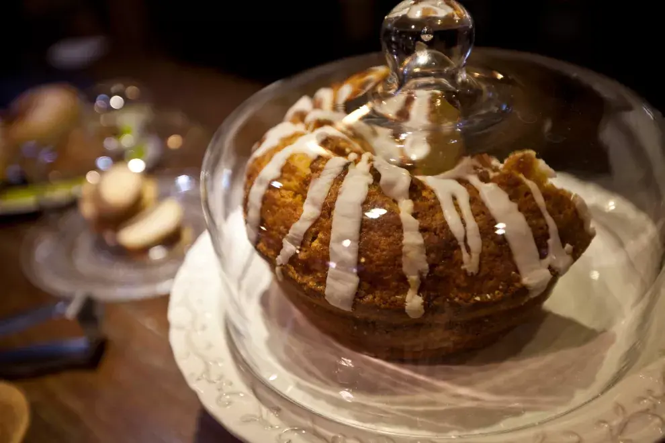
I'd like the distance from the camera to the glass cake stand plate @ column 106, row 263. Use a full sentence. The glass cake stand plate @ column 106, row 263 lies at roughly 82 centimeters from the camera.
What distance is the bundt cake from the camera at? Use a full sentence. From the viewpoint of this photo, the bundt cake is 53 centimeters away.
Give an estimate of the distance between the bundt cake @ column 406, row 229 and the glass cake stand plate @ column 106, row 263. Reply in plain English. Straight-line distance, the bundt cake @ column 406, row 229 to the glass cake stand plate @ column 106, row 263: 40 centimeters.
In terms of distance to the camera, which is greater: the surface at column 196, row 143 or the surface at column 393, row 129? Use a full sentence. Between the surface at column 196, row 143 and the surface at column 393, row 129, the one lying at greater depth is the surface at column 196, row 143.
For this image, determine the depth of the surface at column 419, row 1. Use a full sentence. The surface at column 419, row 1 lies at roughly 57 centimeters from the camera.
How far into the scene is the surface at column 293, row 268, counting from the camera? Use a full sentence. The surface at column 293, row 268 appears at a camera distance of 56 centimeters.
